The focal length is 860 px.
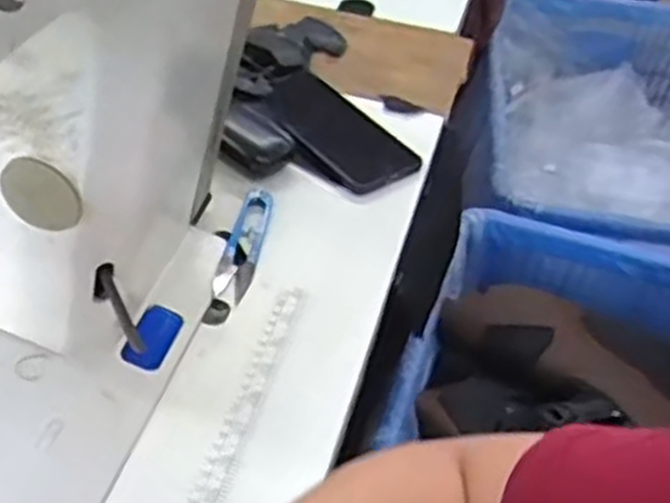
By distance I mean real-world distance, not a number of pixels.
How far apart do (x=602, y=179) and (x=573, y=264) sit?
19.9 cm

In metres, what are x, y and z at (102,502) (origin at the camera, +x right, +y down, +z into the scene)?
(-0.131, 0.142, 0.477)

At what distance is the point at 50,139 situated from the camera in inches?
16.38

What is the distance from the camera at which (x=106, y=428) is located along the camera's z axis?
51.0 centimetres

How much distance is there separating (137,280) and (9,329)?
3.67 inches

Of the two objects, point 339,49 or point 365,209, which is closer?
point 365,209

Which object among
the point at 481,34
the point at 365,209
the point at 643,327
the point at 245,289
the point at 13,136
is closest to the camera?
the point at 13,136

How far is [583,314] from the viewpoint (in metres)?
0.949

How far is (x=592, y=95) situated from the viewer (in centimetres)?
146.6

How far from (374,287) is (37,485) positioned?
10.83 inches

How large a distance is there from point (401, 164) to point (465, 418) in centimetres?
27.7

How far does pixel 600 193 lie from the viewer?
3.646 feet

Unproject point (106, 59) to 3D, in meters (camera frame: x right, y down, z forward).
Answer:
(-0.104, -0.088, 0.385)

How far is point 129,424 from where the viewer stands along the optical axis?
51.4 centimetres

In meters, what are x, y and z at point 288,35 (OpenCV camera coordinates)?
(-0.047, -0.216, 0.861)

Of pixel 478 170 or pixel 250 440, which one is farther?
pixel 478 170

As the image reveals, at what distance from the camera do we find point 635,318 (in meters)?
1.017

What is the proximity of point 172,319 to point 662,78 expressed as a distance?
1.368 m

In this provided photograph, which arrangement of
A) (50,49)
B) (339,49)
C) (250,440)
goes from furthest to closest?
(339,49)
(250,440)
(50,49)

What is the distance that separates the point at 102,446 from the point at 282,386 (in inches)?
4.80

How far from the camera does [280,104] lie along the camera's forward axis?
76.6 centimetres

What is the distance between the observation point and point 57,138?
41.5 centimetres

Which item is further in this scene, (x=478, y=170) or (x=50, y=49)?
(x=478, y=170)
